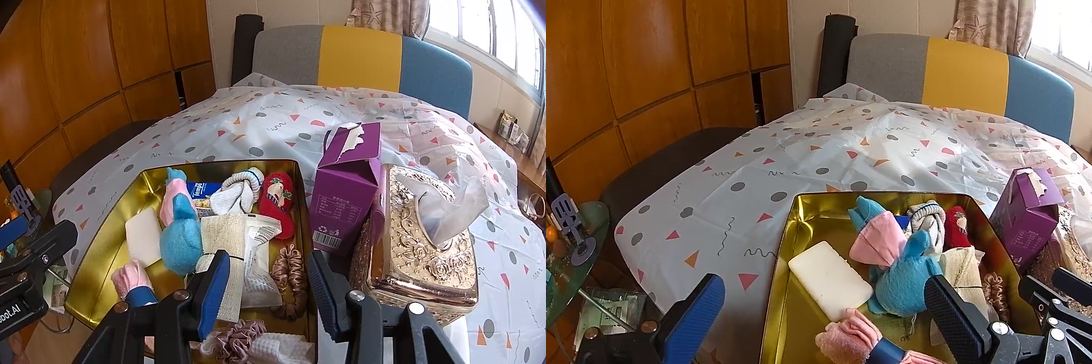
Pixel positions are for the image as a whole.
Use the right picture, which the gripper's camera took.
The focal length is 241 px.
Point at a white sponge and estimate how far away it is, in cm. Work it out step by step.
Location: (829, 280)
Edges: (810, 295), (849, 264)
Span in the image = sqrt((849 - 810)**2 + (295 - 264)**2) = 50 px
True span ~ 5.8 cm
Depth = focal length * true span / span in the image = 241 * 5.8 / 50 = 28.0 cm
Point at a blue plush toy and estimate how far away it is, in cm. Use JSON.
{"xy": [904, 275], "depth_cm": 21.7}
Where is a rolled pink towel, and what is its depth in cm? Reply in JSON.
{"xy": [865, 354], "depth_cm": 17.2}
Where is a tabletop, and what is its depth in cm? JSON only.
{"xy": [787, 151], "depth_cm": 57.4}
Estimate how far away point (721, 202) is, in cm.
43.2
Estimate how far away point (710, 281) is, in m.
0.10
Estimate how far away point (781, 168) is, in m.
0.52
